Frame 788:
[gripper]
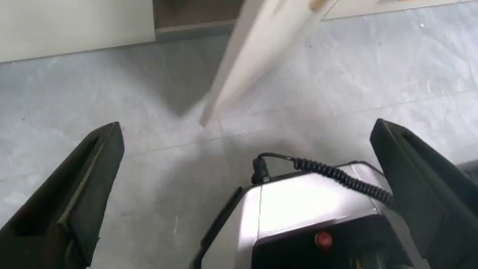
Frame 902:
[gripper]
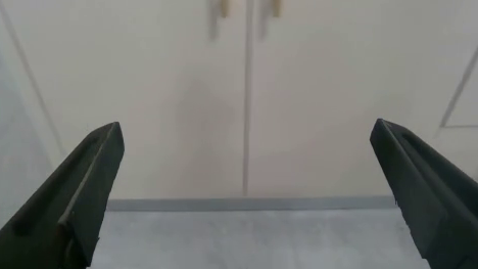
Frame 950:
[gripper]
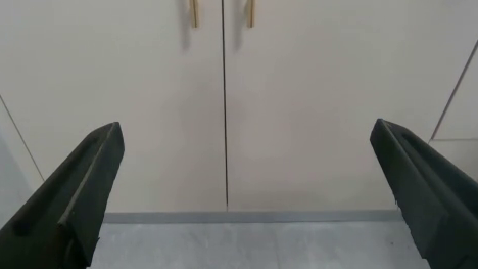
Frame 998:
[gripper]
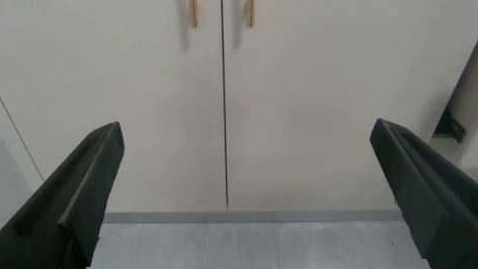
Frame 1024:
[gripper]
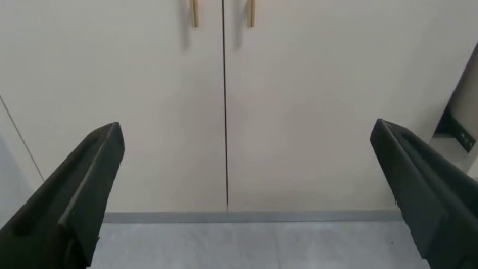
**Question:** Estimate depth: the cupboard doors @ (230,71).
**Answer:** About 56.8 centimetres

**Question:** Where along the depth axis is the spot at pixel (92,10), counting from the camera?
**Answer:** About 49.8 centimetres

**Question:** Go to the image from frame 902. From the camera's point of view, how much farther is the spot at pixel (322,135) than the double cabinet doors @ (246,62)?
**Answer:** About 11.0 centimetres

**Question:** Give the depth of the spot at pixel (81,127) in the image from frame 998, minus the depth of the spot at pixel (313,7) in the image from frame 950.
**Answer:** 11.6 centimetres

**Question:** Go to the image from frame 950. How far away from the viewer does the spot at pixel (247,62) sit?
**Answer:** About 56.0 centimetres

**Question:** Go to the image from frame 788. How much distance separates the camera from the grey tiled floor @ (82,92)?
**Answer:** About 77.5 centimetres

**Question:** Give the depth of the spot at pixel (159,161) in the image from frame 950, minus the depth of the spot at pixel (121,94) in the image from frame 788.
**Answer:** -10.9 centimetres

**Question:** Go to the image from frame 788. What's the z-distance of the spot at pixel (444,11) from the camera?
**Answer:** About 104.5 centimetres

